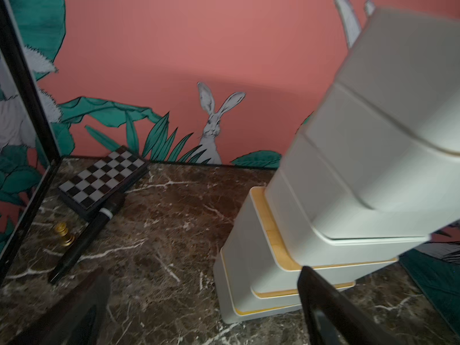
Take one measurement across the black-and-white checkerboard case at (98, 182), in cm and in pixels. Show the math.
True size: about 24.0 cm
Edge pixels: (70, 207), (133, 153)
Size in the image = sqrt((133 - 70)^2 + (207 - 153)^2) = 83 px
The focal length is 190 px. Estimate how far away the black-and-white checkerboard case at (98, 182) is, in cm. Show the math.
Depth = focal length * true size / size in the image = 190 * 24.0 / 83 = 54.9 cm
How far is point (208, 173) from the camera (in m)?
0.73
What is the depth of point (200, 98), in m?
0.63
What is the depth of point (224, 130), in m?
0.72
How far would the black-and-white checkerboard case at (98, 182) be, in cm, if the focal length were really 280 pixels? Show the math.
Depth = focal length * true size / size in the image = 280 * 24.0 / 83 = 81.0 cm
